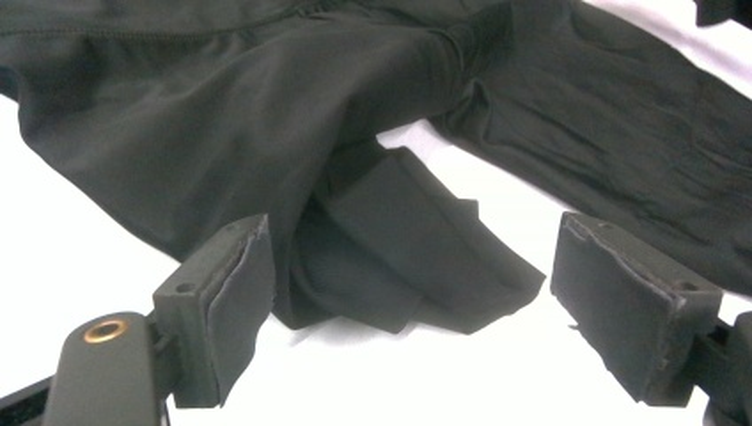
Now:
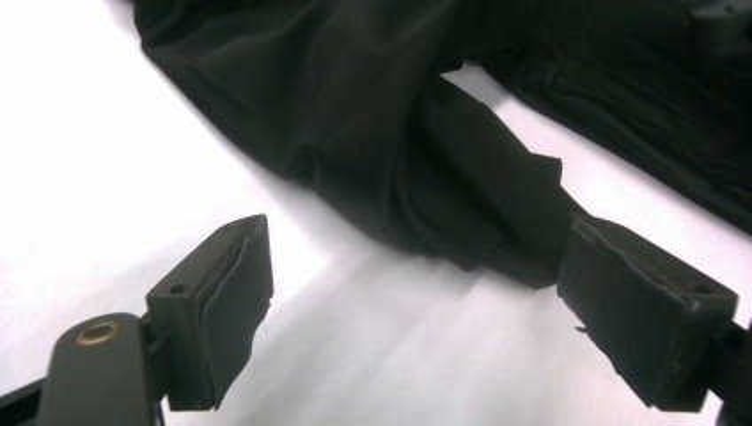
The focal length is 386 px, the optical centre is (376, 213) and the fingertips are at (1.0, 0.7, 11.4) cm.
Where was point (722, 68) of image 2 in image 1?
[647, 101]
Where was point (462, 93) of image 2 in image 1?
[389, 152]
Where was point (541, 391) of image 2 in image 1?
out of view
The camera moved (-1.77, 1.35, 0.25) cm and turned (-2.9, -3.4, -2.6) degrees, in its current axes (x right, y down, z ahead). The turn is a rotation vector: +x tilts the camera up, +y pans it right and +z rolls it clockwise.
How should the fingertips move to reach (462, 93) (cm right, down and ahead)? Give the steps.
Same point in image 1: (389, 152)
Lens distortion: small
Without the rotation = (389, 152) rotated by (2.9, 3.4, 2.6) degrees = (415, 133)
Disparity in x = 415 - 462 = -47 px
Pixels from centre = 415 - 376 = 39 px
Depth = (focal length × move right - pixels from centre × move ahead) / disparity = (386 × (-1.77) - 39 × 0.25) / (-47) = (-683.22 - 9.75) / (-47) = -692.97 / (-47) = 14.7 cm
Right of the camera = (x - centre x) × depth / focal length = (462 - 376) × 14.7 / 386 = 3.3 cm
Down from the camera = (y - centre y) × depth / focal length = (93 - 213) × 14.7 / 386 = -4.6 cm
From the fingertips = (right, down, depth) - fingertips = (3.3, -4.6, 14.7) - (1.0, 0.7, 11.4) = (2.3, -5.3, 3.3) cm
If I closed now, would that point be between the fingertips? no
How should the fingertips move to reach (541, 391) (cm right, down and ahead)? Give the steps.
Same point in image 1: out of view, so can't triangulate
Depth by eye ≈ 13.1 cm
Right of the camera = (x - centre x) × depth / focal length = (541 - 376) × 13.1 / 386 = 5.6 cm
Down from the camera = (y - centre y) × depth / focal length = (391 - 213) × 13.1 / 386 = 6.0 cm
From the fingertips = (right, down, depth) - fingertips = (5.6, 6.0, 13.1) - (1.0, 0.7, 11.4) = (4.6, 5.3, 1.7) cm
If I closed now, would that point be between the fingertips? no
